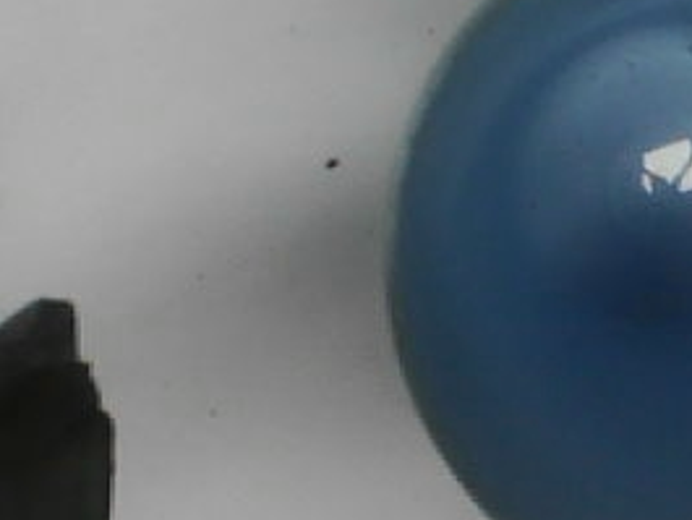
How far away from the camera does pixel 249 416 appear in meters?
0.223

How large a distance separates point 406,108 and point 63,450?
4.42 inches

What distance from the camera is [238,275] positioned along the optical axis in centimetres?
22.0

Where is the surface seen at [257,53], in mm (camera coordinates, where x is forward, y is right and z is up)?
(215, -15, 35)

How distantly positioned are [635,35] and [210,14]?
0.234 ft

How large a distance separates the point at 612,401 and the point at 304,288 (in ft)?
0.179

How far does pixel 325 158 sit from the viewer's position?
0.216 metres

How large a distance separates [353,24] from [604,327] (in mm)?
65

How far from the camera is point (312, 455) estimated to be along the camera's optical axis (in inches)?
8.75

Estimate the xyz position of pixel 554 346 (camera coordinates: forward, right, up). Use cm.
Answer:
(20.6, 3.3, -1.4)

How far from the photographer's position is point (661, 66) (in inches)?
7.93

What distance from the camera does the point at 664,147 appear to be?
0.672 feet

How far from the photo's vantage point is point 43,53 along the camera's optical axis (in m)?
0.221

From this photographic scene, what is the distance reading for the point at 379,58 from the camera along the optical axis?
0.697 ft

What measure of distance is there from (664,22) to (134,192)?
93mm

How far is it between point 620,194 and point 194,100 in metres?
0.073

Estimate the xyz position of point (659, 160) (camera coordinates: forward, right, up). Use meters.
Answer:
(0.205, 0.051, 0.016)

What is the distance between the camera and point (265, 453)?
0.733ft
